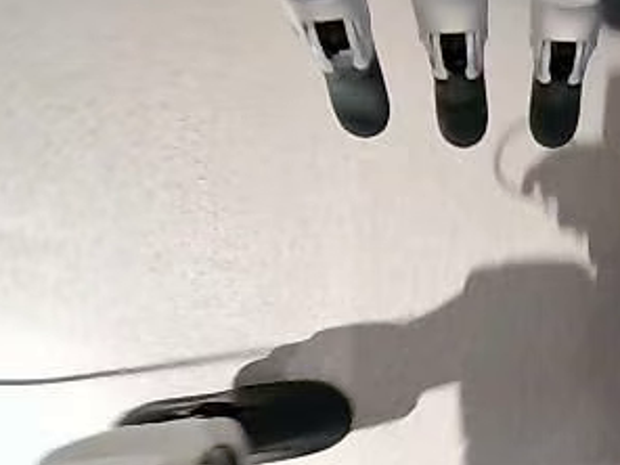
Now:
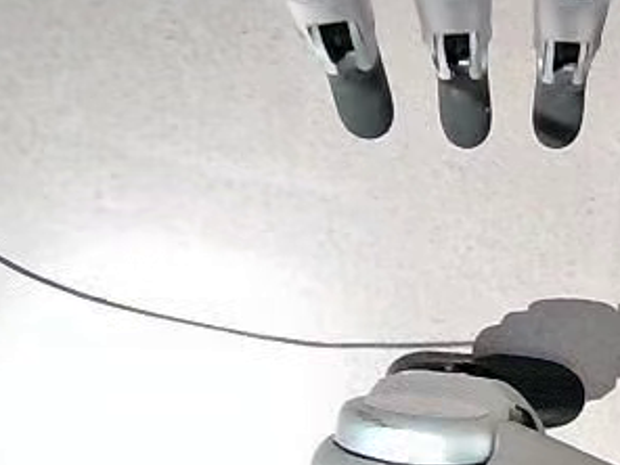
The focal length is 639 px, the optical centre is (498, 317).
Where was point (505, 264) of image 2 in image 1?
[267, 289]
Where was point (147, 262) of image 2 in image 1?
out of view
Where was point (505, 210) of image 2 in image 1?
[264, 231]
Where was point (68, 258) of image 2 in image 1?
out of view
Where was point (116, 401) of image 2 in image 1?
out of view
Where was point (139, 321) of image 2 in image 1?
out of view
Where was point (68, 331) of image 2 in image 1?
out of view
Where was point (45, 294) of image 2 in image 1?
out of view
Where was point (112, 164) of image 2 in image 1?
out of view
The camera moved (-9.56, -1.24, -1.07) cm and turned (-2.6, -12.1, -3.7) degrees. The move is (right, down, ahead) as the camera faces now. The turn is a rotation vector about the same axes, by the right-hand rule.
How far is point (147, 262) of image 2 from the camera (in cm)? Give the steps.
Match in image 1: out of view, so can't triangulate
Depth by eye: about 61.8 cm
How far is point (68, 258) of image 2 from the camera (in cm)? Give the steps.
Match in image 1: out of view, so can't triangulate
Depth by eye: about 60.9 cm
